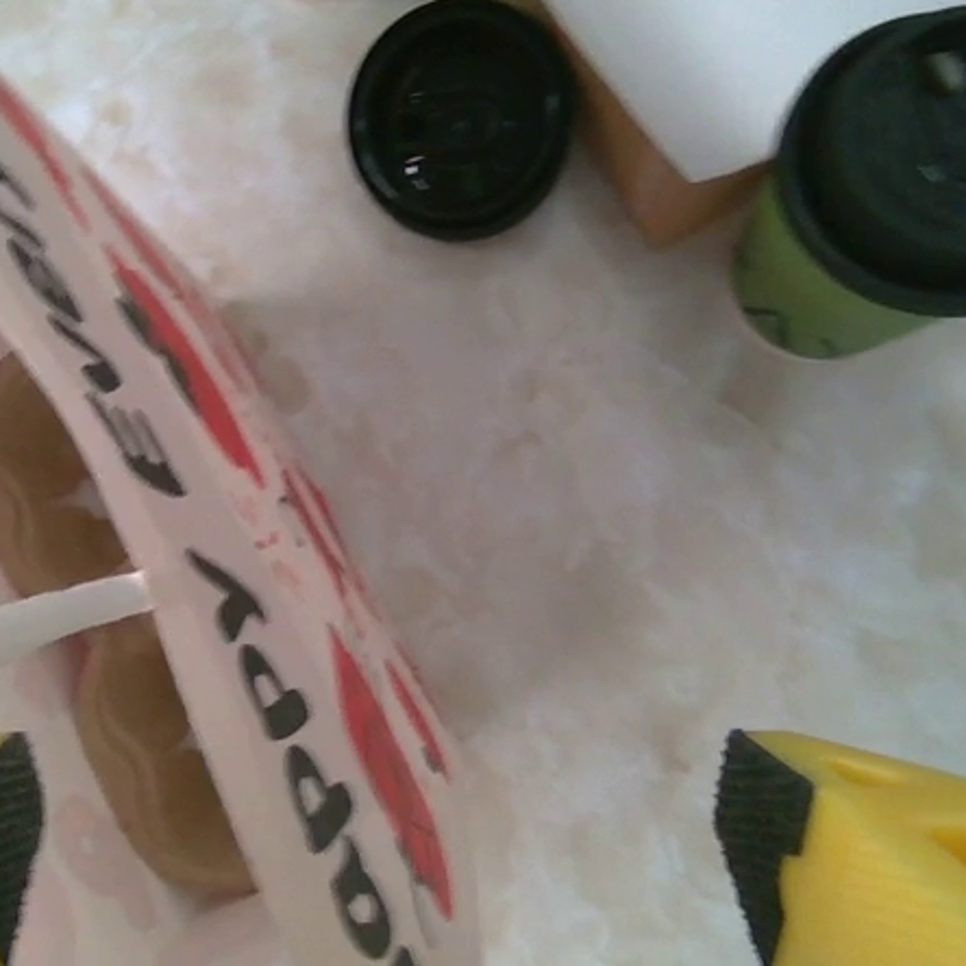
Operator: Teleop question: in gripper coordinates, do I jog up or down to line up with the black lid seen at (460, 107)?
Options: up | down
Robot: up
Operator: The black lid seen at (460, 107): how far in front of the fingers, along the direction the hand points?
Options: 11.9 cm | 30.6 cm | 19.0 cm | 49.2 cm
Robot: 30.6 cm
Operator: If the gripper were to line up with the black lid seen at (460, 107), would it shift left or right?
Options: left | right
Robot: right
